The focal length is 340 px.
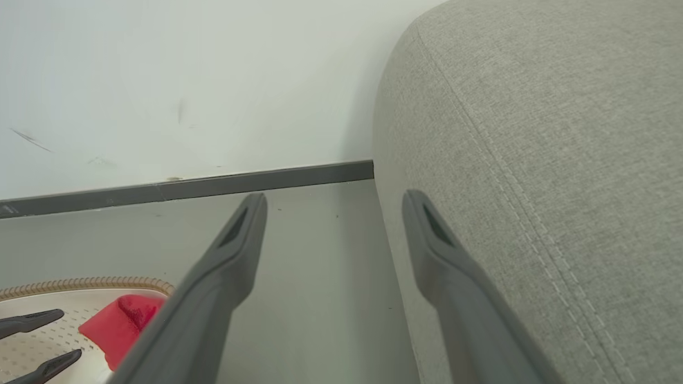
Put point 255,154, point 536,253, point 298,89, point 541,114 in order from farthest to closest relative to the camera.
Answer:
point 255,154 > point 298,89 > point 541,114 > point 536,253

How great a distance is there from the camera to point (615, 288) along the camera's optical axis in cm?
13.4

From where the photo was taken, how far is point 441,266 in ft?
0.256

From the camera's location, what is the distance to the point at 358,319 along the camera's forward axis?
454 mm

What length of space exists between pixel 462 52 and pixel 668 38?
11.5 centimetres

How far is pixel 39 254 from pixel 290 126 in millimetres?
483

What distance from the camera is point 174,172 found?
0.560 metres

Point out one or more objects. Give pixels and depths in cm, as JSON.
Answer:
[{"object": "grey seat", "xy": [599, 149], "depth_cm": 16.5}, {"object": "red clothing", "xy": [119, 327], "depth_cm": 29.0}]

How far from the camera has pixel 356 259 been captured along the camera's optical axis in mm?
515

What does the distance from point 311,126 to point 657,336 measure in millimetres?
448

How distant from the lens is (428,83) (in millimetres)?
266

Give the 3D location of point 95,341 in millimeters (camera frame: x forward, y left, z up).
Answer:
(281, 214, -131)

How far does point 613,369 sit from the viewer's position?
0.124 metres

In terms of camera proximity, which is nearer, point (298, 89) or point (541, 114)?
point (541, 114)

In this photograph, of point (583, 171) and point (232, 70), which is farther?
point (232, 70)

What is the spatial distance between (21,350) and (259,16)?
0.485 metres

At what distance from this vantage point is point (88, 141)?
0.494 meters

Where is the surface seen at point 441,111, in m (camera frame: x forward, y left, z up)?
(0.241, -0.068, 0.056)
